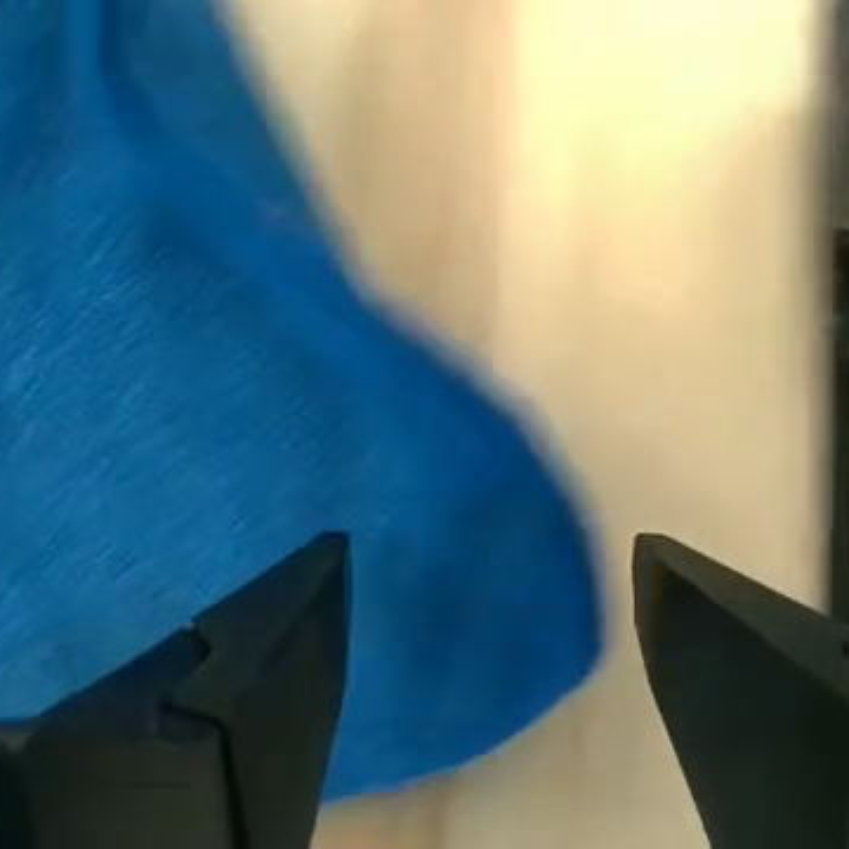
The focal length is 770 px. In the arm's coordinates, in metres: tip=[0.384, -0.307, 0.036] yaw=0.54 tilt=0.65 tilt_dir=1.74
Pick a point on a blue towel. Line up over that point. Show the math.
Blue towel: pixel (43, 380)
Where the gripper would land: (458, 573)
Offset right in the image: about -0.066 m
Offset up in the image: about 0.029 m
Image right, in the arm's axes = (cos(yaw), sin(yaw)) = (cos(0.54), sin(0.54)) = (0.858, 0.514)
Image up, in the arm's axes = (-sin(yaw), cos(yaw)) = (-0.514, 0.858)
Move = offset right * image right + offset up * image up = -0.066 * (0.858, 0.514) + 0.029 * (-0.514, 0.858) = (-0.072, -0.009) m
Target = tip + move = (0.384, -0.307) + (-0.072, -0.009) = (0.312, -0.316) m
Distance to move = sqrt((-0.072)^2 + (-0.009)^2) = 0.073 m
Already lined up (within 0.02 m)? 0.073 >= 0.02, so no
